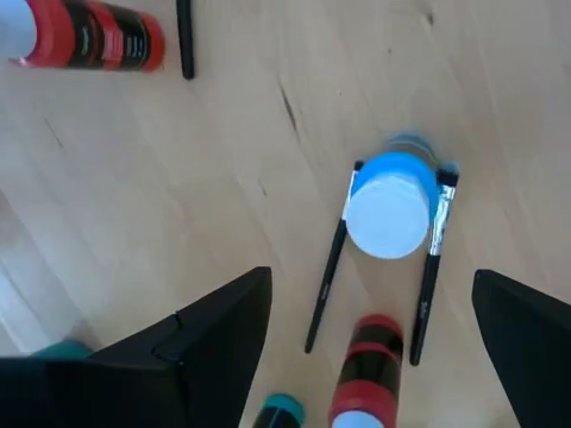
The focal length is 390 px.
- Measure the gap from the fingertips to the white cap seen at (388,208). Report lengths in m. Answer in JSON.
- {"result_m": 0.027}
